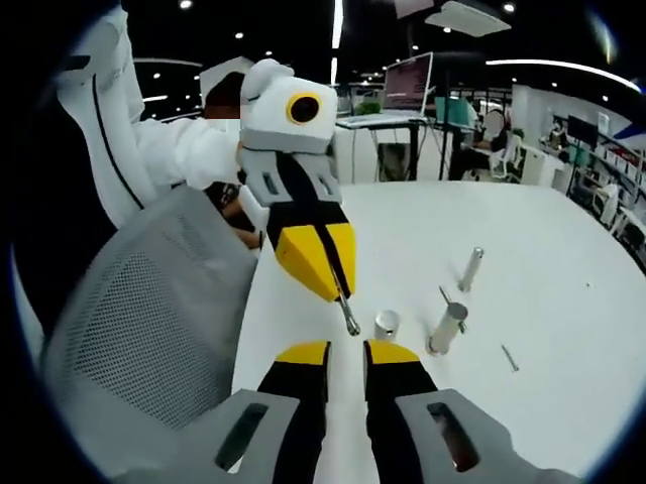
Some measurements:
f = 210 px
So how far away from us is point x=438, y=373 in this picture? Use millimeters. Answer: roughly 160 millimeters
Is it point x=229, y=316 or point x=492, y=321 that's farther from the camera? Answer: point x=229, y=316
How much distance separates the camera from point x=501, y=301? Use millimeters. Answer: roughly 211 millimeters
